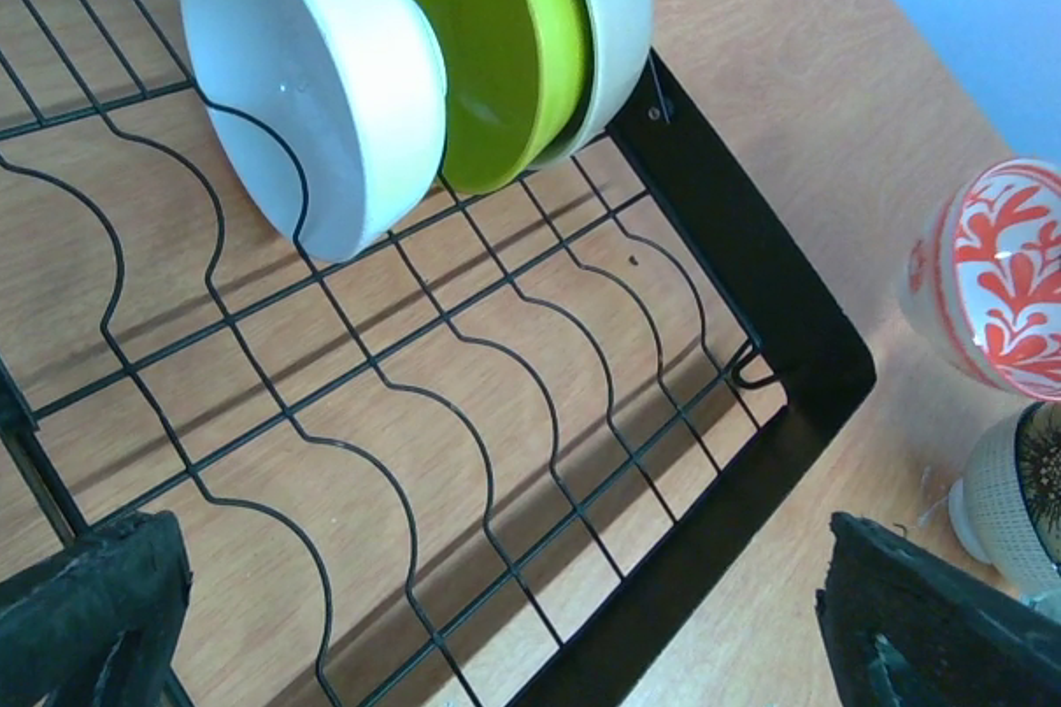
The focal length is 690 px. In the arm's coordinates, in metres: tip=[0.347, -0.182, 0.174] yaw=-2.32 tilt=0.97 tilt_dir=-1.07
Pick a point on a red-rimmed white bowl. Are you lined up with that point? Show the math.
Red-rimmed white bowl: at (981, 281)
Where the gripper would land if lowered vertically: (293, 601)
Gap right in the picture ≈ 0.287 m
Gap up in the picture ≈ 0.148 m
Picture right, in the arm's axes = (cos(yaw), sin(yaw)) = (cos(-2.32), sin(-2.32)) = (-0.681, -0.732)
Picture up, in the arm's axes = (-sin(yaw), cos(yaw)) = (0.732, -0.681)
Move = gap right × picture right + gap up × picture up = 0.287 × (-0.681, -0.732) + 0.148 × (0.732, -0.681) = (-0.087, -0.311) m
New position = tip + move = (0.347, -0.182) + (-0.087, -0.311) = (0.260, -0.493) m
Length of the move = √((-0.087)² + (-0.311)²) = 0.323 m
Lined up (within 0.02 m)? 0.323 ≥ 0.02, so no
